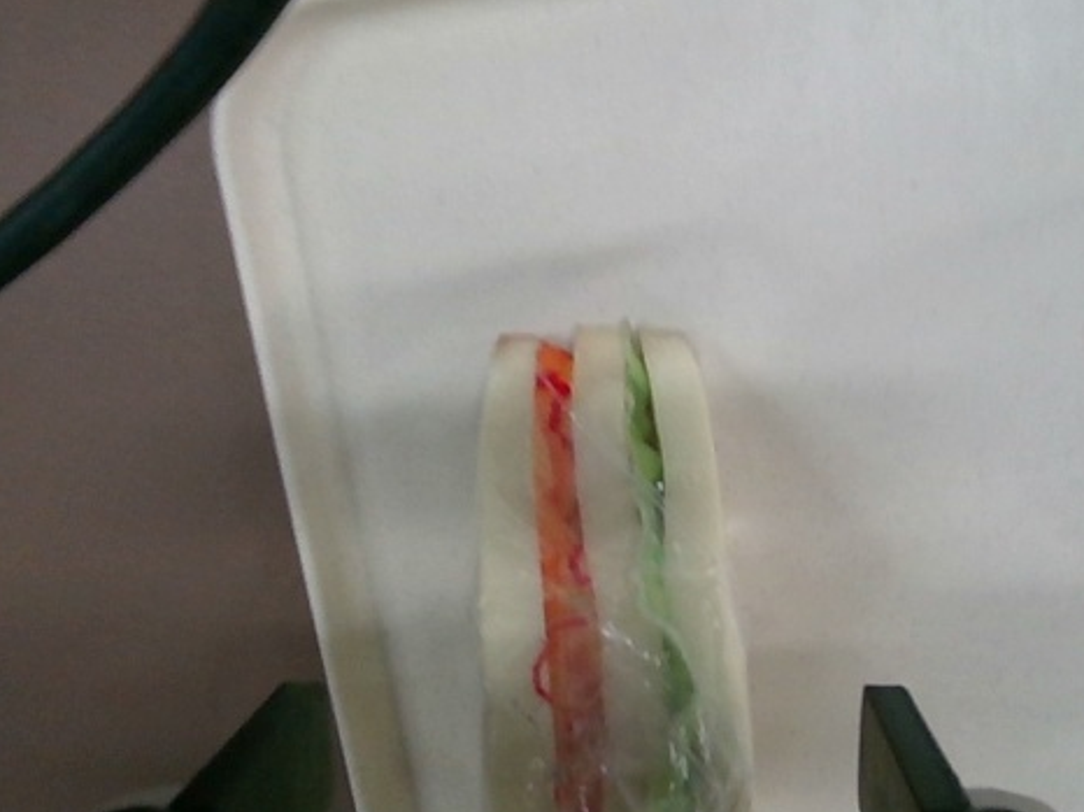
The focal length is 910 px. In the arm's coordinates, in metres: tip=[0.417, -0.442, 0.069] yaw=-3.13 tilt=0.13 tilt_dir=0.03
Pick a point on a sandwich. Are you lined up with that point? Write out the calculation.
Sandwich: pixel (605, 631)
Going straight down, the gripper lands at: (614, 666)
Gap right in the image: about -0.002 m
Gap up in the image: about 0.007 m
Image right, in the arm's axes = (cos(yaw), sin(yaw)) = (cos(-3.13), sin(-3.13)) = (-1.000, -0.012)
Image up, in the arm's axes = (-sin(yaw), cos(yaw)) = (0.012, -1.000)
Move = gap right * image right + gap up * image up = -0.002 * (-1.000, -0.012) + 0.007 * (0.012, -1.000) = (0.002, -0.007) m
Goal = tip + move = (0.417, -0.442) + (0.002, -0.007) = (0.419, -0.449) m
Distance to move = sqrt(0.002^2 + (-0.007)^2) = 0.007 m
Lined up (within 0.02 m)? 0.007 < 0.02, so yes
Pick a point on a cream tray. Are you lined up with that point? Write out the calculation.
Cream tray: pixel (1036, 303)
Going straight down, the gripper lands at: (614, 666)
Gap right in the image: about 0.090 m
Gap up in the image: about 0.067 m
Image right, in the arm's axes = (cos(yaw), sin(yaw)) = (cos(-3.13), sin(-3.13)) = (-1.000, -0.012)
Image up, in the arm's axes = (-sin(yaw), cos(yaw)) = (0.012, -1.000)
Move = gap right * image right + gap up * image up = 0.090 * (-1.000, -0.012) + 0.067 * (0.012, -1.000) = (-0.089, -0.068) m
Goal = tip + move = (0.417, -0.442) + (-0.089, -0.068) = (0.328, -0.510) m
Distance to move = sqrt((-0.089)^2 + (-0.068)^2) = 0.112 m
Lined up (within 0.02 m)? 0.112 >= 0.02, so no
